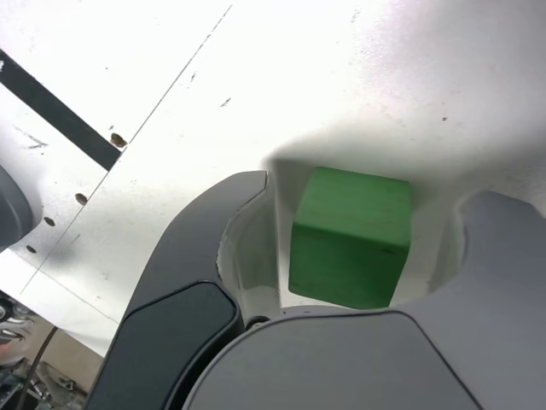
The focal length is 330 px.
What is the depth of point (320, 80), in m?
0.122
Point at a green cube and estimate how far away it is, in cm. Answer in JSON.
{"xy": [351, 239], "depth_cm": 11.0}
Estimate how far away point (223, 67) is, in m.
0.130
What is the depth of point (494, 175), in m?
0.124
